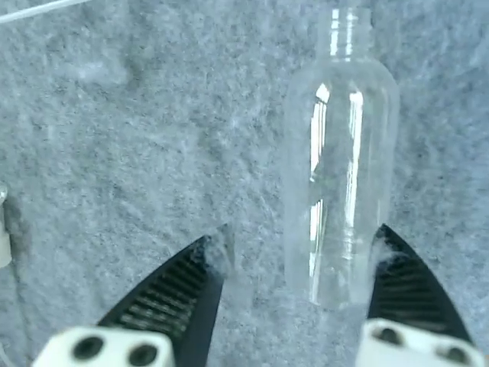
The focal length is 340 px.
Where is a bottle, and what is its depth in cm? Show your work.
Position in the image: (341, 101)
Edge pixels: (282, 152), (393, 162)
Apparent size = sqrt((393 - 282)^2 + (162 - 152)^2) = 111 px
True size: about 4.9 cm
Depth = focal length * true size / apparent size = 340 * 4.9 / 111 = 15.0 cm
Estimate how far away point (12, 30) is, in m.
0.161
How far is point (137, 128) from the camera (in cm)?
16.9
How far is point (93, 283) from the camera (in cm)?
21.0
